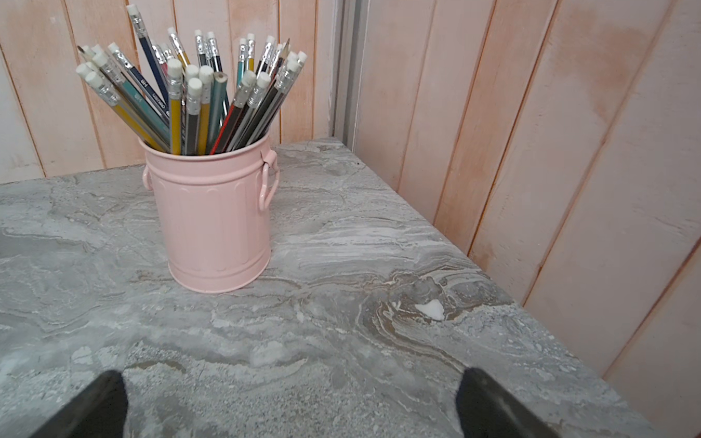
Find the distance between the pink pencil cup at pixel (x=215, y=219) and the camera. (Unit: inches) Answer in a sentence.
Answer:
From the viewpoint of this photo, the pink pencil cup at pixel (x=215, y=219) is 9.1 inches away.
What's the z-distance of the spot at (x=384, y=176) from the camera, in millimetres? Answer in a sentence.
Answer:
From the viewpoint of this photo, the spot at (x=384, y=176) is 486 millimetres away.
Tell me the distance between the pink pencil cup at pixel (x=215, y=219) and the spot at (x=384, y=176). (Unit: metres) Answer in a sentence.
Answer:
Between the pink pencil cup at pixel (x=215, y=219) and the spot at (x=384, y=176), the distance is 0.294 metres.
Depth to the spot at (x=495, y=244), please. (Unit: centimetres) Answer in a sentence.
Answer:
The estimated depth of the spot at (x=495, y=244) from the camera is 35.6 centimetres.
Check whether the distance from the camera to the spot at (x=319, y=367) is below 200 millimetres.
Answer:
no
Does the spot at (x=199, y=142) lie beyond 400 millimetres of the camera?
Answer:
no
